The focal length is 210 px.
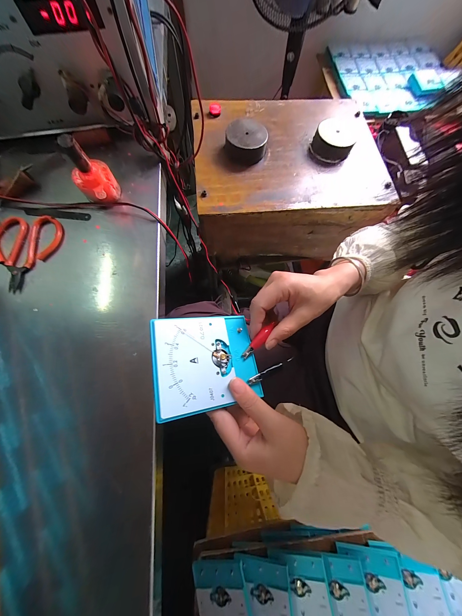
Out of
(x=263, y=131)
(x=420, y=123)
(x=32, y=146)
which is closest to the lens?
(x=32, y=146)

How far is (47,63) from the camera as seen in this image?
257 millimetres

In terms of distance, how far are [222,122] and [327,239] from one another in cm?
40.2

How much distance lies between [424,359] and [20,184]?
1.784 ft

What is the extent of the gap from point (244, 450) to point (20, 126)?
0.53 metres

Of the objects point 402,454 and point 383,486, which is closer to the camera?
point 383,486

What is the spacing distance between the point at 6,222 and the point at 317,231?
0.58 metres

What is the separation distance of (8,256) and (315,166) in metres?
0.59

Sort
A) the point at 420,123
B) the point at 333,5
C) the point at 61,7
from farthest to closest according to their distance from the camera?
the point at 333,5 > the point at 420,123 > the point at 61,7

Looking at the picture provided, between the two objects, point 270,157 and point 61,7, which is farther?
point 270,157

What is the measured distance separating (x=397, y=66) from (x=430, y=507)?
63.55 inches

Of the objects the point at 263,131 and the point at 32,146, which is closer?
the point at 32,146

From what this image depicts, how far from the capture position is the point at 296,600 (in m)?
0.36

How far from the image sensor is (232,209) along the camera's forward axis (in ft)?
1.45

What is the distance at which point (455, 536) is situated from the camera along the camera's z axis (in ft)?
0.63

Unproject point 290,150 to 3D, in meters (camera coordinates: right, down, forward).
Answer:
(0.142, -0.376, 0.498)

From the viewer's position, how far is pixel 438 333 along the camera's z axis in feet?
0.62

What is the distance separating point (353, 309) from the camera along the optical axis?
1.156ft

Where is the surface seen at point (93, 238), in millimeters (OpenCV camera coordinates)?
(-235, -119, 355)

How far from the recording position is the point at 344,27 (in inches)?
33.88

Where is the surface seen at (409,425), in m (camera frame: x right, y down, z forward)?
(0.244, 0.161, 0.283)

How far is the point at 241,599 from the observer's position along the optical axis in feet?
1.14

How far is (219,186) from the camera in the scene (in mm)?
456
